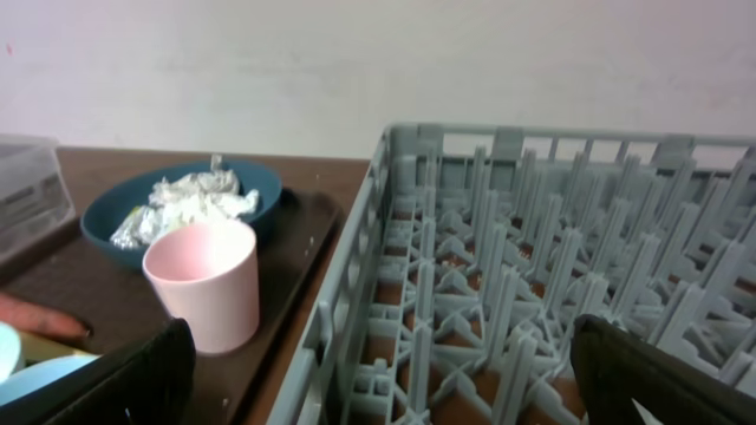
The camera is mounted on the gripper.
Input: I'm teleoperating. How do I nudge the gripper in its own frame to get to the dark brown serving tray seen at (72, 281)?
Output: left: 29.4 centimetres / down: 14.4 centimetres / forward: 23.2 centimetres
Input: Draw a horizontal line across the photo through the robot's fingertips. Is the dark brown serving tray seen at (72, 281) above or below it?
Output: above
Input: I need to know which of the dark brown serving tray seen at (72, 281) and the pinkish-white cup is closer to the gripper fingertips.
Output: the pinkish-white cup
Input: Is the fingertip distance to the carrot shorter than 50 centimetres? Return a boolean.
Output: true
